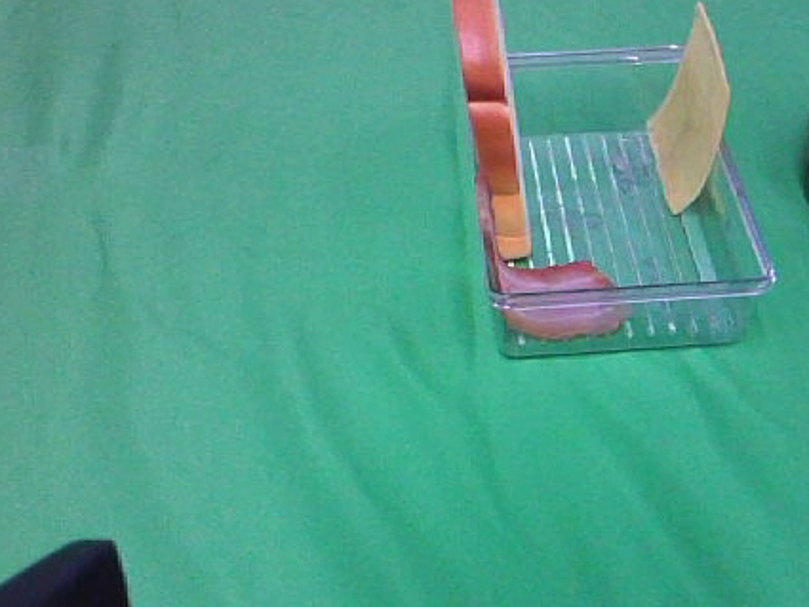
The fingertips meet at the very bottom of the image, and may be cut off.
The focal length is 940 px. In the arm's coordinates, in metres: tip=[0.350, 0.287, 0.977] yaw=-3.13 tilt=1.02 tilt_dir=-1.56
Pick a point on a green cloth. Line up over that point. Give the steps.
Green cloth: pixel (469, 598)
Spot straight below the gripper: below the image
Error right in the image ≈ -0.008 m
Error up in the image ≈ 0.106 m
Image right, in the arm's axes = (cos(yaw), sin(yaw)) = (cos(-3.13), sin(-3.13)) = (-1.000, -0.012)
Image up, in the arm's axes = (-sin(yaw), cos(yaw)) = (0.012, -1.000)
Move = error right × image right + error up × image up = -0.008 × (-1.000, -0.012) + 0.106 × (0.012, -1.000) = (0.009, -0.106) m
New position = tip + move = (0.350, 0.287) + (0.009, -0.106) = (0.359, 0.181) m
Distance to move = √(0.009² + (-0.106)²) = 0.106 m
Lined up already (within 0.02 m)? 0.106 ≥ 0.02, so no
